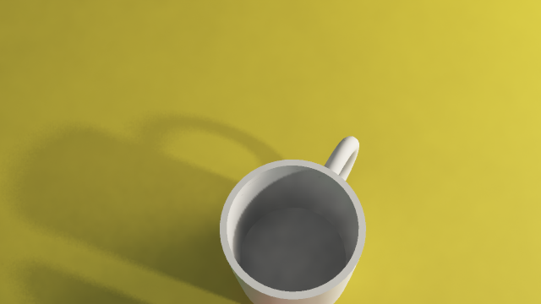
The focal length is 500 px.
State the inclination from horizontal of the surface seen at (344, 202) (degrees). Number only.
90
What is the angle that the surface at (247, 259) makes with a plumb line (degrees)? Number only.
90
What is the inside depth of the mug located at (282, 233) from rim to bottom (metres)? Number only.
0.06
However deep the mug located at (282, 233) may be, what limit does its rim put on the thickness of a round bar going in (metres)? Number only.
0.07
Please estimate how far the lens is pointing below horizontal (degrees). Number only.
63
